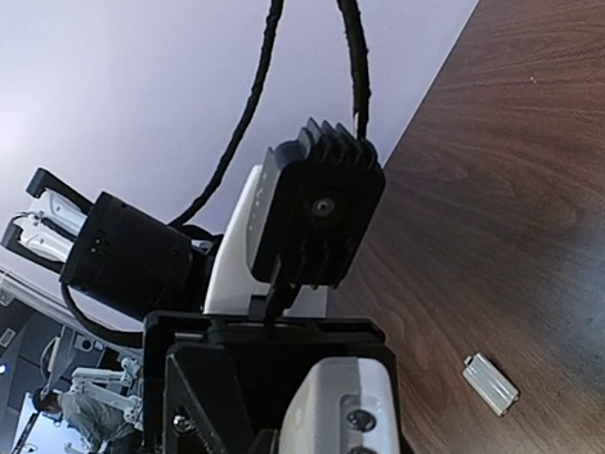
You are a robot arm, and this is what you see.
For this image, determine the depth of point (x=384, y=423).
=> Point (x=384, y=423) sits about 2.7 inches away.
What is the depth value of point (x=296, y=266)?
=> 5.8 inches or so.
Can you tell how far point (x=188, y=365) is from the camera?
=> About 5.1 inches.
